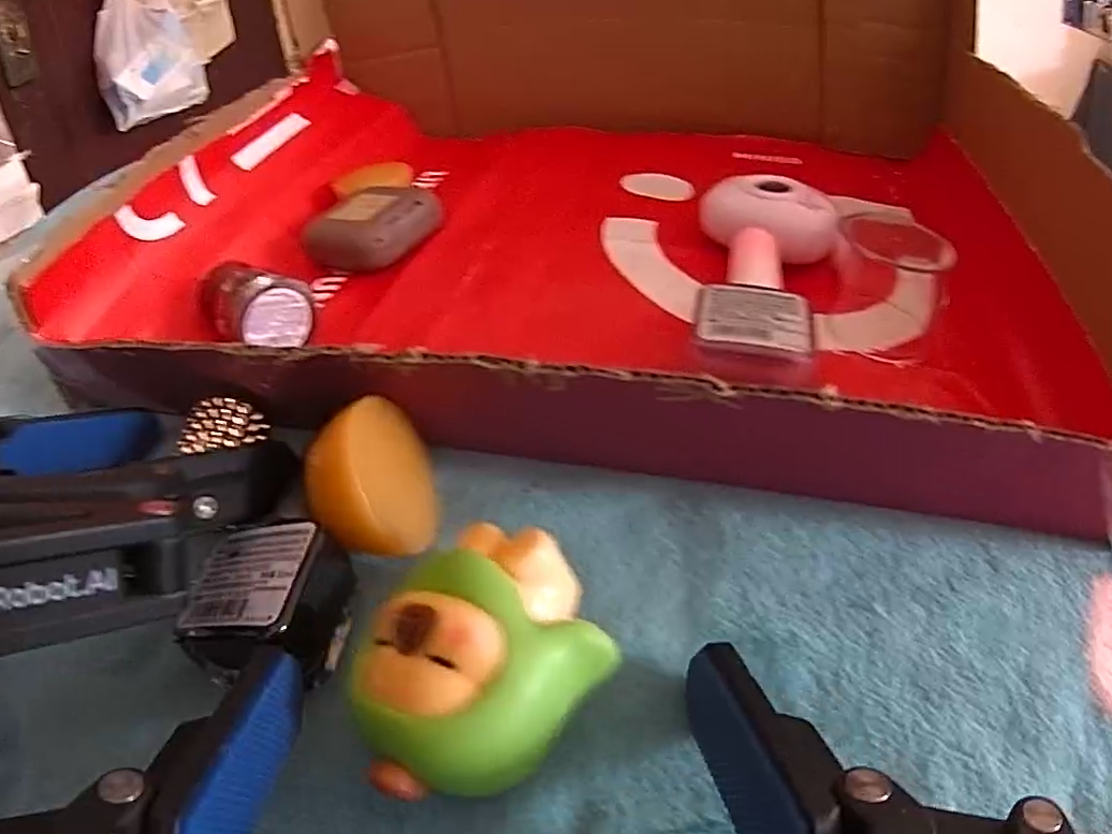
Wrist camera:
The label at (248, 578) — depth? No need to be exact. Roughly 128 mm
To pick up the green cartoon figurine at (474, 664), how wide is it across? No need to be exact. Roughly 36 mm
